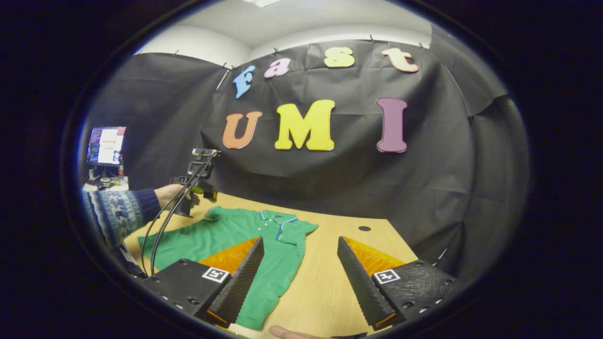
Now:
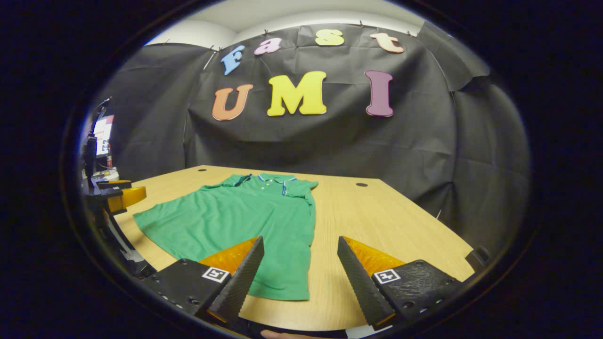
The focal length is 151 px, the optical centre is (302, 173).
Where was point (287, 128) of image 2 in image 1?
[294, 163]
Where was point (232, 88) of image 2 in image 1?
[242, 114]
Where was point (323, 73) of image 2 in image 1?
[332, 102]
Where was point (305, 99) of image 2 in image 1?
[312, 133]
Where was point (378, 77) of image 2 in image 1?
[391, 105]
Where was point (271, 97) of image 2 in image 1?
[279, 128]
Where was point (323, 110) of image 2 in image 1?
[330, 146]
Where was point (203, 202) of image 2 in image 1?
[200, 237]
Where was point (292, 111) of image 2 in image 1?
[299, 145]
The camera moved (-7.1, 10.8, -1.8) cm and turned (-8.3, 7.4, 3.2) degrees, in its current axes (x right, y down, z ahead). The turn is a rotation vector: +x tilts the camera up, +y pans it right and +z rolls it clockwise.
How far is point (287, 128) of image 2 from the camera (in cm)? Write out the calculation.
Same point in image 1: (294, 163)
Lens distortion: too large to triangulate
Depth: about 77.2 cm
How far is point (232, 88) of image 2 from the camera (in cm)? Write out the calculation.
Same point in image 1: (242, 114)
Lens distortion: too large to triangulate
Depth: about 80.5 cm
